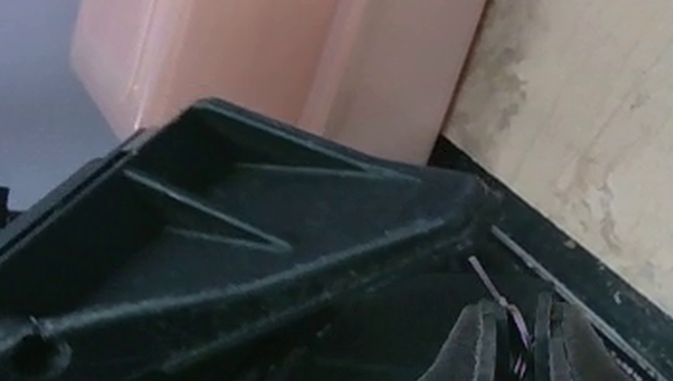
| sensor-to-spot at pixel (200, 183) distance | 19.6 cm |
| the spot at pixel (558, 281) distance from the spot at pixel (127, 164) | 36.2 cm |
| nearer of the spot at pixel (568, 93) and the spot at pixel (127, 164) | the spot at pixel (127, 164) |
| estimated 3D distance, the spot at pixel (568, 93) to the spot at pixel (281, 141) | 35.6 cm |
